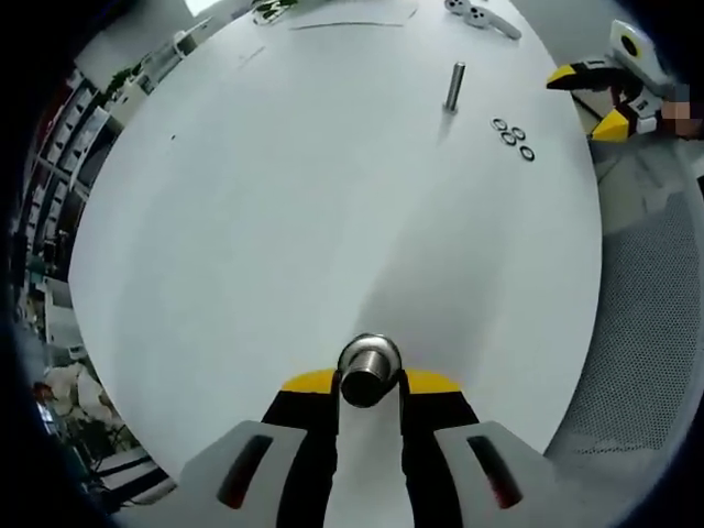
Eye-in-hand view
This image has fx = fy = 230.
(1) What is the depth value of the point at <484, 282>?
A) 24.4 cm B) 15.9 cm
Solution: B
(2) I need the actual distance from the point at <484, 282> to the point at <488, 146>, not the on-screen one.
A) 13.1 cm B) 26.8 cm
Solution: A
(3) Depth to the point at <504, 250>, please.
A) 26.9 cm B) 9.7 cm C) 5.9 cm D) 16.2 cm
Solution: D
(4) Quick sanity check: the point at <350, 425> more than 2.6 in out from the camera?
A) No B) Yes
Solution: B
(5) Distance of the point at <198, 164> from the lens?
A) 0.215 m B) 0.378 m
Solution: A
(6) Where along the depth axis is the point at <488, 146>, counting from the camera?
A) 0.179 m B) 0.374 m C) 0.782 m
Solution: A
